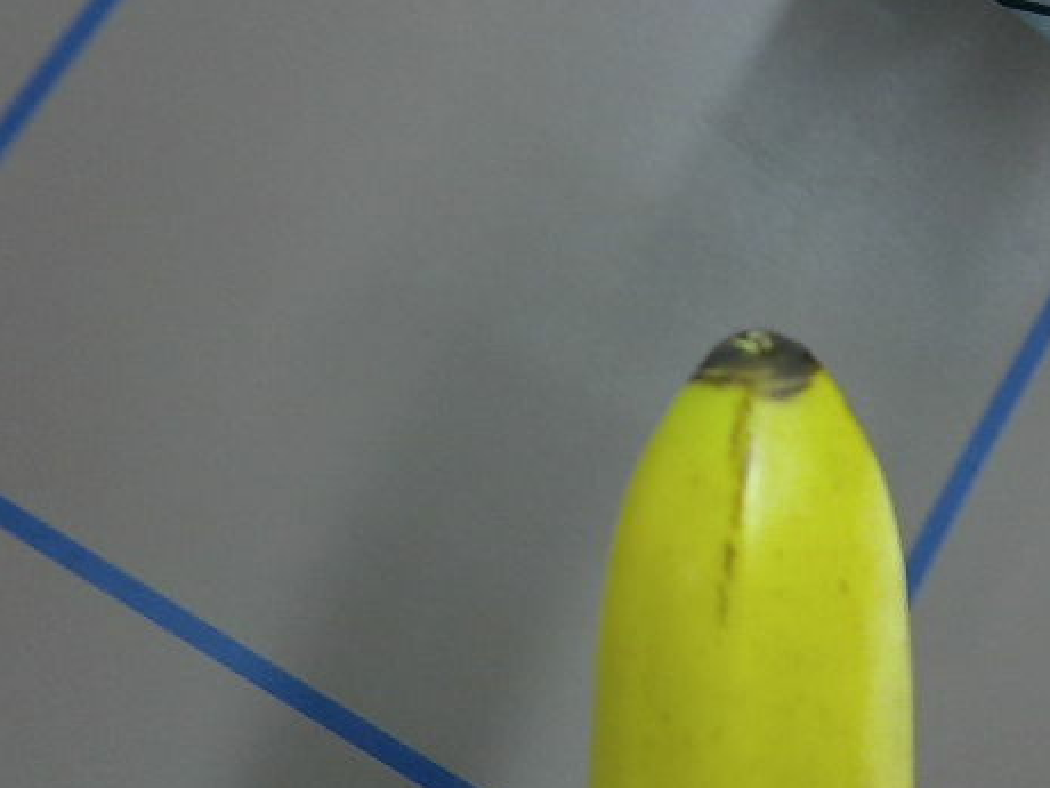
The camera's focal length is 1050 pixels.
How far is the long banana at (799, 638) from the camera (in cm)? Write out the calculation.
Actual span ≈ 3.7 cm
Edges: (601, 638), (907, 638)
Span in pixels = 907 - 601 = 306 px
Distance = focal length * actual span / span in pixels = 1050 * 3.7 / 306 = 12.7 cm
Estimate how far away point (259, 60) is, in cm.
43.5
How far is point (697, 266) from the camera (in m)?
0.440
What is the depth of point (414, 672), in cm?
40.9
